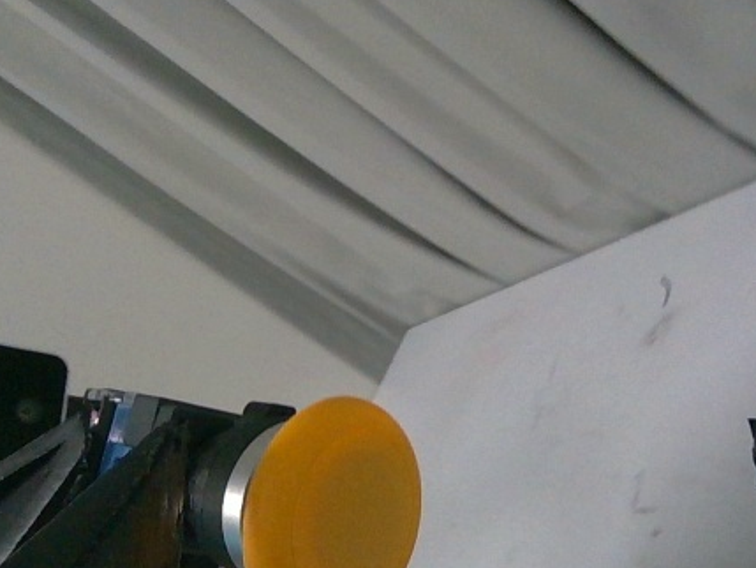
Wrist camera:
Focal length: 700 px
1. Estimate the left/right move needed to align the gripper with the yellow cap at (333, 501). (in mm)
Best guess: 17 mm left.
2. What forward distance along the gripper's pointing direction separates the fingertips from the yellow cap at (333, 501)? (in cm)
0.7 cm from the fingertips.
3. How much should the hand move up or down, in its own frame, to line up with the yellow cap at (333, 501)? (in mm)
You'd move 24 mm down.
